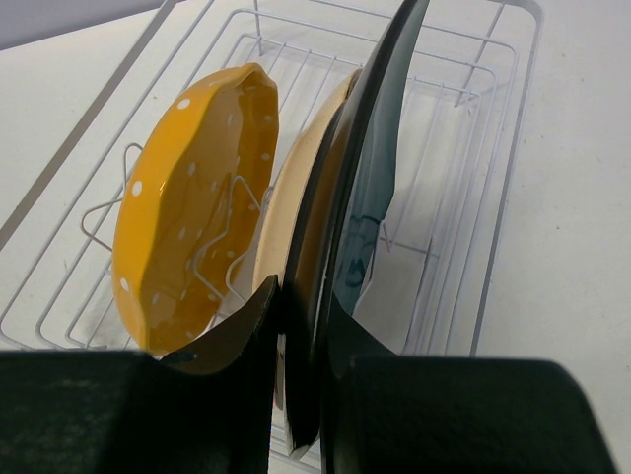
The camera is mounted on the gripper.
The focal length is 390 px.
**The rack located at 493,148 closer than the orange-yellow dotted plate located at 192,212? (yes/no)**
No

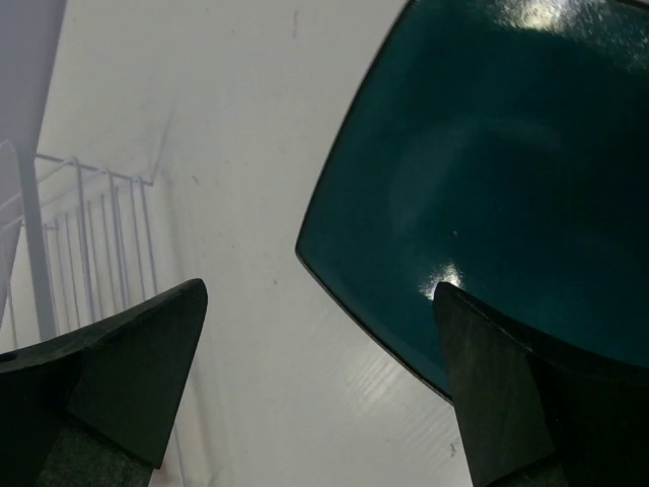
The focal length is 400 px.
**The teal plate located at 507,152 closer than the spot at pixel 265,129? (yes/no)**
Yes

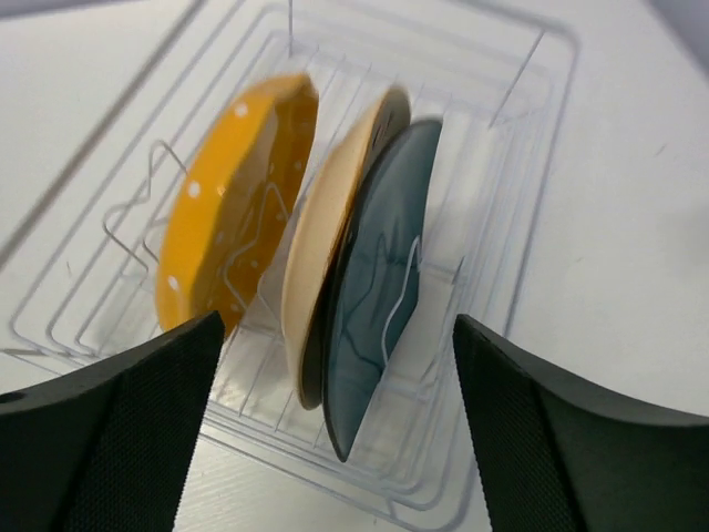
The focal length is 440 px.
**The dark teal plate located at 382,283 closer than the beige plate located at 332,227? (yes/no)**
No

